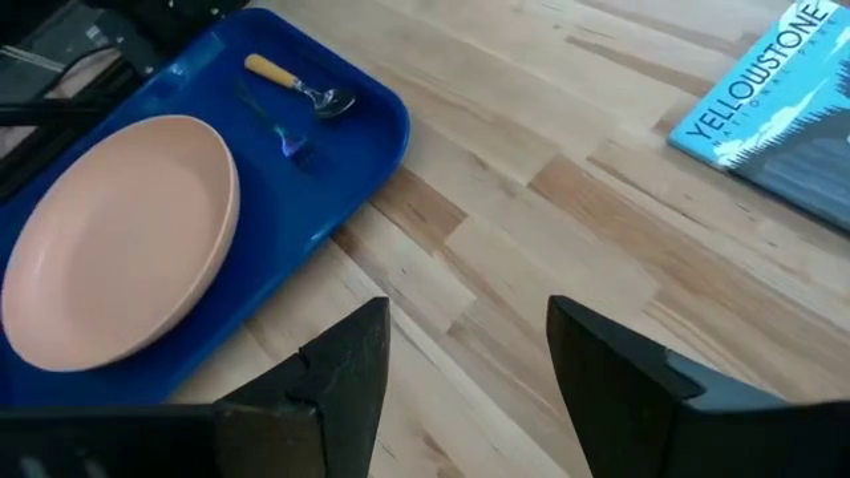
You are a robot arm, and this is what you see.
[request] lateral offset of the spoon at pixel (299, 82) from the gripper fingers?
[reply] Left 152 millimeters.
[request] How far must I translate sideways so my jaws align with the fork at pixel (282, 130)?
[reply] Left 164 millimeters.
[request] In this picture, how far from the camera is the fork at pixel (282, 130)?
[reply] 432 millimeters.
